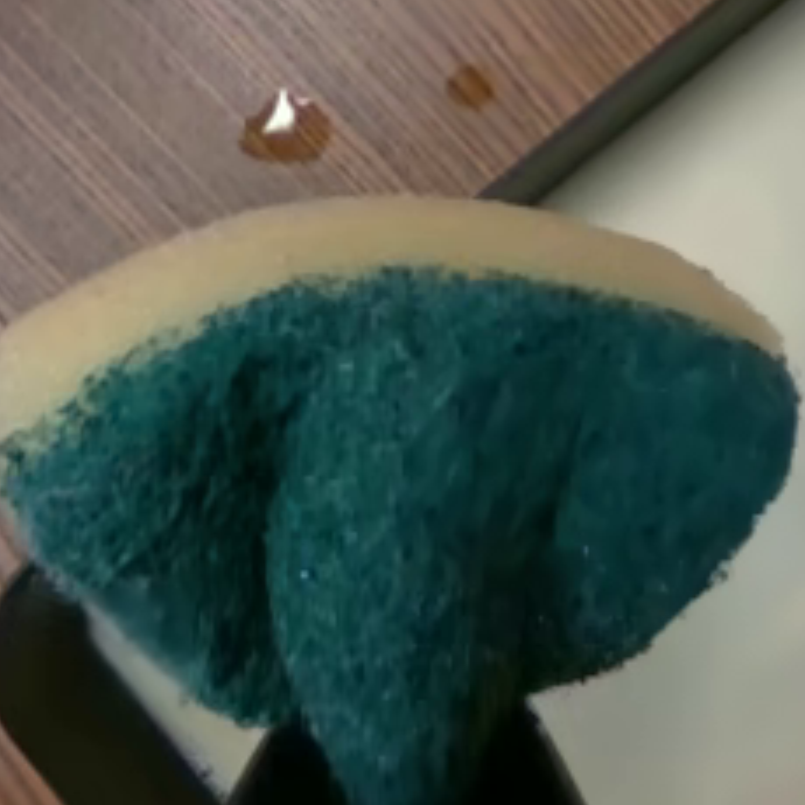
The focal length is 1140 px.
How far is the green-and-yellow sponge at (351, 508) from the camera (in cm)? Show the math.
True span ≈ 4.6 cm
Edges: (173, 673), (639, 244)
Apparent span = √((639 - 173)² + (673 - 244)²) = 633 px
Depth = focal length · true span / apparent span = 1140 · 4.6 / 633 = 8.3 cm
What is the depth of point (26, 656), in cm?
23.0
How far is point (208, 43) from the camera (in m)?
0.255
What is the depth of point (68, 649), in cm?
24.8
